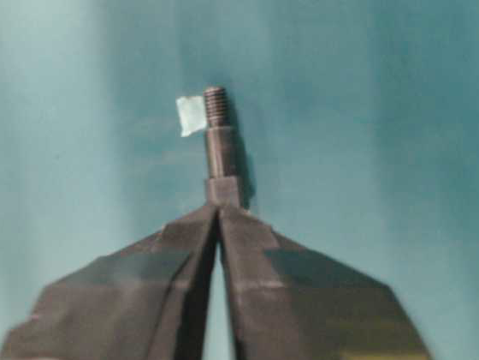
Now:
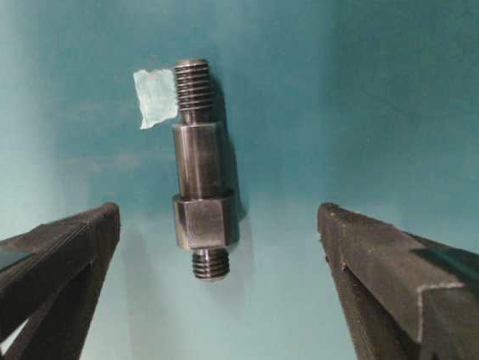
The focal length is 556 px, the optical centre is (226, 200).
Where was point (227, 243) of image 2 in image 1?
[242, 207]
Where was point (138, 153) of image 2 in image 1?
[180, 152]
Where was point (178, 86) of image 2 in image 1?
[206, 104]
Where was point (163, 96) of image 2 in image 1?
[196, 114]
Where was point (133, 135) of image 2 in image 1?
[176, 141]
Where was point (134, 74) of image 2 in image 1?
[177, 100]
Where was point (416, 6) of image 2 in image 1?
[360, 47]
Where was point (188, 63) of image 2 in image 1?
[212, 89]
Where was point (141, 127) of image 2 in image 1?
[182, 135]
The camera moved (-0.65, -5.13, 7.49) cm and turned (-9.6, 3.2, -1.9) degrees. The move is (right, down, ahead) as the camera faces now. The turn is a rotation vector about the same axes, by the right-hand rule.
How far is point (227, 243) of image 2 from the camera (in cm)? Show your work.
Match in image 1: (242, 207)
Lens distortion: small
With the camera's turn undone = (242, 207) rotated by (9.6, -3.2, 1.9) degrees = (212, 113)
Shift in y = 113 - 243 = -130 px
Pixels from centre = 113 - 200 = -87 px
Depth = (focal length · move down - pixels from centre · move ahead) / shift = (556 · (-5.13) - (-87) · 7.49) / (-130) = (-2852.28 - (-651.63)) / (-130) = -2200.65 / (-130) = 16.9 cm
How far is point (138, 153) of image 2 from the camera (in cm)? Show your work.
Match in image 1: (180, 152)
Lens distortion: small
With the camera's turn undone = (180, 152) rotated by (9.6, -3.2, 1.9) degrees = (150, 53)
Shift in y = 53 - 153 = -100 px
Pixels from centre = 53 - 200 = -147 px
Depth = (focal length · move down - pixels from centre · move ahead) / shift = (556 · (-5.13) - (-147) · 7.49) / (-100) = (-2852.28 - (-1101.03)) / (-100) = -1751.25 / (-100) = 17.5 cm
